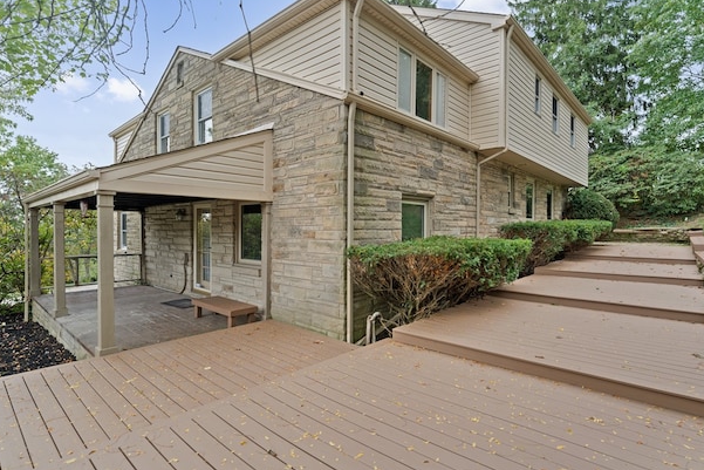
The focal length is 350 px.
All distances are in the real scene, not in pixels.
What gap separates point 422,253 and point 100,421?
3.58 m

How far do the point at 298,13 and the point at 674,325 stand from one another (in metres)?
6.90

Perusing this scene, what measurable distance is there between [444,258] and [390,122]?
2.47m

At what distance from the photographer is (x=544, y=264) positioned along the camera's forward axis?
8.61 metres

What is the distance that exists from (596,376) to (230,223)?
6208 millimetres

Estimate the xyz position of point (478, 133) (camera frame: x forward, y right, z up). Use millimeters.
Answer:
(7850, 2856, 2301)

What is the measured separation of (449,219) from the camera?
7.13 metres

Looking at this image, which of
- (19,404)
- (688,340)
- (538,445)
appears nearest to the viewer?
(538,445)

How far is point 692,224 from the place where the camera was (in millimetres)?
14306

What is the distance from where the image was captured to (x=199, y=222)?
817 cm

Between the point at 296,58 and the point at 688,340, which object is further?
the point at 296,58

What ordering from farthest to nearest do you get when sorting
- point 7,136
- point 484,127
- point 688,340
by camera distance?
point 7,136 → point 484,127 → point 688,340

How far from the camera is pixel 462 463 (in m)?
2.11

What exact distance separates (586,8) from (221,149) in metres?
24.2

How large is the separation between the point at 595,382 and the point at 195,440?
323 centimetres

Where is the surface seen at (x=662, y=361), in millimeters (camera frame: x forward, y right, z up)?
(3235, 2909, -1184)

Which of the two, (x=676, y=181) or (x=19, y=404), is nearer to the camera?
(x=19, y=404)

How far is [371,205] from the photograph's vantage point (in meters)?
5.33

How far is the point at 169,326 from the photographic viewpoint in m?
5.92

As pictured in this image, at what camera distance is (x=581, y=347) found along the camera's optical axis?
3641mm

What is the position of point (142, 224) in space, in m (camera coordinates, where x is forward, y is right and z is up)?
(10.09, -5.98, 0.30)

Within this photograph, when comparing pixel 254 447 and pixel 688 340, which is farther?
pixel 688 340

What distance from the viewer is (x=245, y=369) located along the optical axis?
12.8 feet
